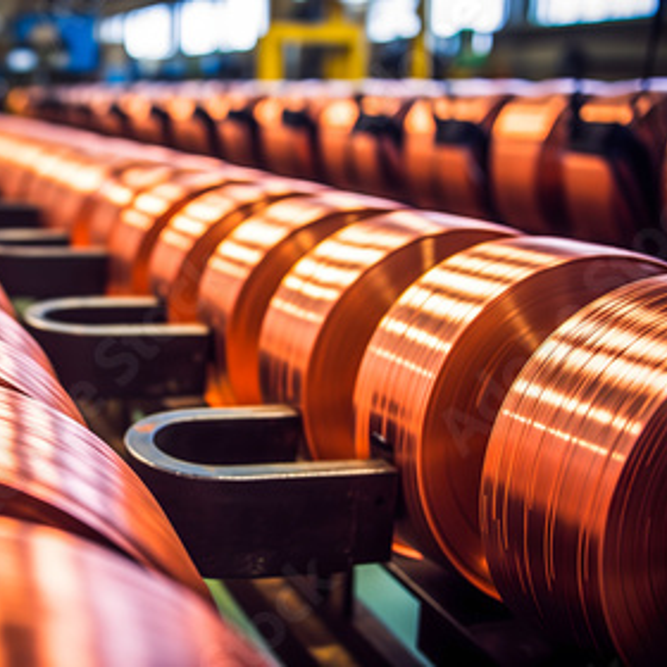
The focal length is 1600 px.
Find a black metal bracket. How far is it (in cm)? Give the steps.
Location: (263, 494)
Edge pixels: (125, 441), (391, 539)
Size in the image = sqrt((391 - 125)^2 + (539 - 441)^2) = 283 px
Physical size ≈ 34.4 cm
Depth = focal length * physical size / size in the image = 1600 * 34.4 / 283 = 194.5 cm
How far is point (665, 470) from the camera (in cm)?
164.1
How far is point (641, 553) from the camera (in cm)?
165.8
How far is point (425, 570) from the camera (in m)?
2.02
